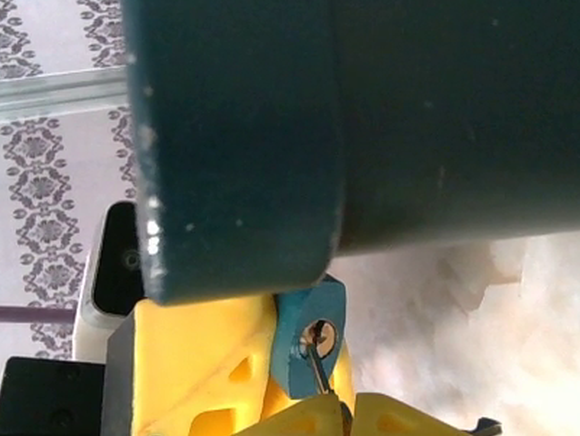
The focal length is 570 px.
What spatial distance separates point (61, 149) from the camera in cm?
77.8

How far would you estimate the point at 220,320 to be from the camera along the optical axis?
12.2 cm

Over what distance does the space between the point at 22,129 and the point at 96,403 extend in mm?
696

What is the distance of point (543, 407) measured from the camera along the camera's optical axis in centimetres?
14.8

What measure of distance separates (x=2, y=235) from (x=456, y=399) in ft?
2.202

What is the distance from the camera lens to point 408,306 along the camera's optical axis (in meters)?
0.220

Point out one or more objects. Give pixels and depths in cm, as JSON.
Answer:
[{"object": "slim metal key", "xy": [320, 374], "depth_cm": 11.7}, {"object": "teal-blue padlock", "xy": [314, 328], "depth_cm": 11.5}]

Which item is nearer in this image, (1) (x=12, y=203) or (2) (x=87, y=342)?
(2) (x=87, y=342)

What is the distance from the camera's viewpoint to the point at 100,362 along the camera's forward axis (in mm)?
199

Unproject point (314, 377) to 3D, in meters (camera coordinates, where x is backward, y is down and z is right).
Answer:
(-0.118, 0.033, 0.005)

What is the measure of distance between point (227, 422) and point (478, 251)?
8.6 centimetres

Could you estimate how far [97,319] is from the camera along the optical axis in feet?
0.634

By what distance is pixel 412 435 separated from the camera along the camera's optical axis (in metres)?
0.075

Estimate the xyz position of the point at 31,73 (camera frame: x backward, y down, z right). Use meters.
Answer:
(-0.765, -0.188, -0.333)

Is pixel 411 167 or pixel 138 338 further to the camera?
pixel 138 338

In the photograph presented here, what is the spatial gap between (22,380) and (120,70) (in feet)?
2.271

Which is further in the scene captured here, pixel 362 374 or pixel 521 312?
pixel 362 374

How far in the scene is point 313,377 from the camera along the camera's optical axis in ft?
0.389
